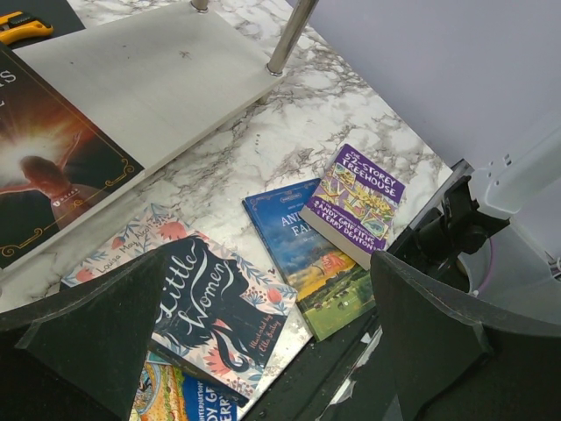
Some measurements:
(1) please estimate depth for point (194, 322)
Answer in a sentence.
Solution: Point (194, 322) has a depth from the camera of 12.7 inches.
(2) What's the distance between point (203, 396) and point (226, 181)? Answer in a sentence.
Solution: A straight line from point (203, 396) to point (226, 181) would be 10.8 inches long.
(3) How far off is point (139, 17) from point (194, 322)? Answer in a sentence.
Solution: The straight-line distance between point (194, 322) and point (139, 17) is 16.9 inches.
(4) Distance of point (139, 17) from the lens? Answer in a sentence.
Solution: In this image, the depth of point (139, 17) is roughly 18.9 inches.
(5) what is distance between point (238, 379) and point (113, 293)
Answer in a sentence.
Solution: The 3D distance between point (238, 379) and point (113, 293) comes to 9.3 inches.
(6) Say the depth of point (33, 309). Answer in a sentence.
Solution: The range from the camera to point (33, 309) is 3.3 inches.
